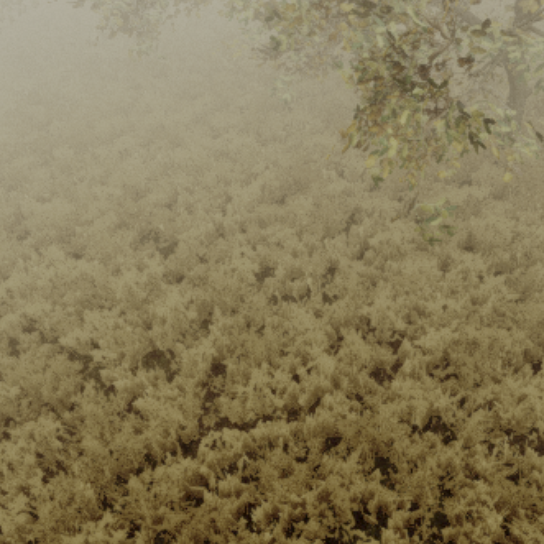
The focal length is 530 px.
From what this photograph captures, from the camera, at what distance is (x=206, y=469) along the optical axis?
210 inches

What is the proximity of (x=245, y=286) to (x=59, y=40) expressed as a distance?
16.4m

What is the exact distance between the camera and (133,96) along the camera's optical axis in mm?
13675

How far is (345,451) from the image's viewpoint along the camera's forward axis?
533 centimetres

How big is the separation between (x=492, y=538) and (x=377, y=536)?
104 cm

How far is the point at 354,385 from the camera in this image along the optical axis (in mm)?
6307

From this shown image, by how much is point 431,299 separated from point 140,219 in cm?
529

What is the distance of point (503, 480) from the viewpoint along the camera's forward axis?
5.04 meters

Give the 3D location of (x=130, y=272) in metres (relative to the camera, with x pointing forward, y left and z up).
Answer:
(7.69, 2.07, -0.02)

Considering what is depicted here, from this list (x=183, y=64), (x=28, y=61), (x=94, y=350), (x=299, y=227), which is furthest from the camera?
(x=28, y=61)

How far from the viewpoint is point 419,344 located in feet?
20.7

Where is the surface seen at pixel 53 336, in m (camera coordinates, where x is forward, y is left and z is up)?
(7.68, 3.23, -0.96)

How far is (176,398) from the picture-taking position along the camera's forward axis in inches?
246

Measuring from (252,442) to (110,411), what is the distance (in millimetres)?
1756

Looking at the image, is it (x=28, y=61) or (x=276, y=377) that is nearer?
(x=276, y=377)

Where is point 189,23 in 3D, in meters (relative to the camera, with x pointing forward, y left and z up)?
(17.69, 2.70, 8.06)

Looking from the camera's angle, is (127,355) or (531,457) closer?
(531,457)

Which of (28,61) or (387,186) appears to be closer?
(387,186)

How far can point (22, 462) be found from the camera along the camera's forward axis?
5.95 meters

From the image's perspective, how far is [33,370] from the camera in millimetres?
6842

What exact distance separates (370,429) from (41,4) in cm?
2490

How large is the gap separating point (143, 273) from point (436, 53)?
504cm

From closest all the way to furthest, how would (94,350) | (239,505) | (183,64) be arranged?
(239,505) < (94,350) < (183,64)
